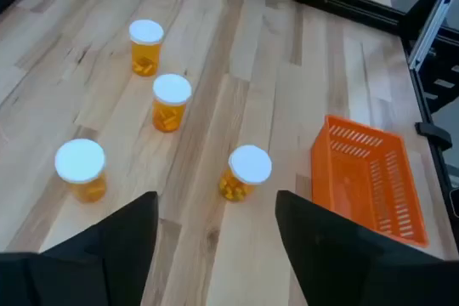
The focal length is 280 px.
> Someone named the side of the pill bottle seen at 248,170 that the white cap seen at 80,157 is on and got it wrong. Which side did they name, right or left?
Right
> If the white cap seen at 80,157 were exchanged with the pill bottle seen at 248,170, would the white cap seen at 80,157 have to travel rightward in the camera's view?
Yes
